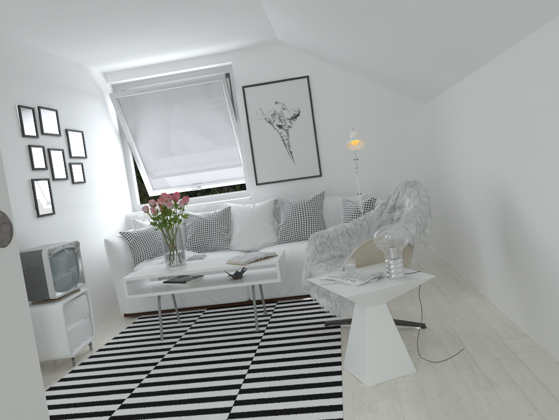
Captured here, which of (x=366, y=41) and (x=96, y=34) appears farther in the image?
(x=96, y=34)

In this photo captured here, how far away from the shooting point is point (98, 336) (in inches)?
160

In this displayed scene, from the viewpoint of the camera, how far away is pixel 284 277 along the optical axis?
4244 millimetres

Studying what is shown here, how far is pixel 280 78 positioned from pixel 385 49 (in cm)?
174

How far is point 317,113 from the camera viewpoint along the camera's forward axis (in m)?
5.14

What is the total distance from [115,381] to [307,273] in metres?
1.41

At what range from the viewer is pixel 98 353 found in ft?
11.8

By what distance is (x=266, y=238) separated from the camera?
471cm

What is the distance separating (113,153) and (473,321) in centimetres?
399

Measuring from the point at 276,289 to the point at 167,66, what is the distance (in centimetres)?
275

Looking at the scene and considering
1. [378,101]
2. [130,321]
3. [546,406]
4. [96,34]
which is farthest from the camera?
[378,101]

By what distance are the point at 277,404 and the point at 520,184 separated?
175cm

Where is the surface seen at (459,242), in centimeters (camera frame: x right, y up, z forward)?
(159, -29, 428)

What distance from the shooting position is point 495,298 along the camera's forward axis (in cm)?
341

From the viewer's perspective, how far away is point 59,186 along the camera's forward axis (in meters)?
4.20

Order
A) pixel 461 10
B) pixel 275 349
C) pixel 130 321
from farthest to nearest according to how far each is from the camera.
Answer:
1. pixel 130 321
2. pixel 275 349
3. pixel 461 10

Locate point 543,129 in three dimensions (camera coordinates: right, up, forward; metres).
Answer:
(1.24, 0.38, 2.28)

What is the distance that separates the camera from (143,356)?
3.40 metres

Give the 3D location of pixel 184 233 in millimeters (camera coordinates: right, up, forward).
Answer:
(-980, -240, 5008)

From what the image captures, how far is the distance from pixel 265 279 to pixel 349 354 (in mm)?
1055

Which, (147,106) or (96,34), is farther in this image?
(147,106)

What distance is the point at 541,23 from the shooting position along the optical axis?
2137 millimetres

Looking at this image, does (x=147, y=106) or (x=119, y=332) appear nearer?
(x=119, y=332)
